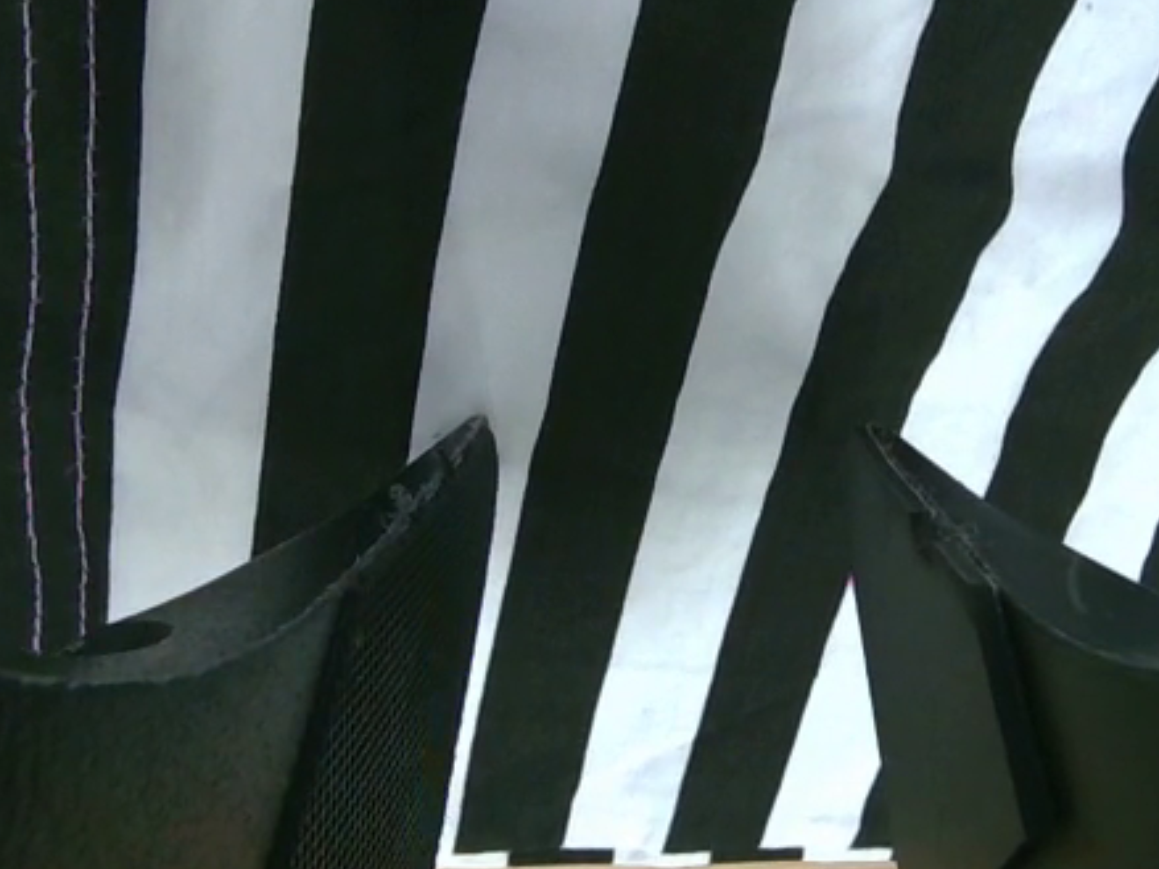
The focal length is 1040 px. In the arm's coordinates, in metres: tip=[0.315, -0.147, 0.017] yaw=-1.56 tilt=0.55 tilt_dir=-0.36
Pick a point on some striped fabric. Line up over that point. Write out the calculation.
Striped fabric: at (687, 80)
Where the gripper would land: (665, 421)
Offset right in the image ≈ 0.003 m
Offset up in the image ≈ 0.051 m
Image right, in the arm's axes = (cos(yaw), sin(yaw)) = (cos(-1.56), sin(-1.56)) = (0.011, -1.000)
Image up, in the arm's axes = (-sin(yaw), cos(yaw)) = (1.000, 0.011)
Move = offset right * image right + offset up * image up = 0.003 * (0.011, -1.000) + 0.051 * (1.000, 0.011) = (0.051, -0.002) m
Target = tip + move = (0.315, -0.147) + (0.051, -0.002) = (0.366, -0.149) m
Length of the move = sqrt(0.051^2 + (-0.002)^2) = 0.051 m
Lined up before the move (within 0.02 m)? 0.051 >= 0.02, so no
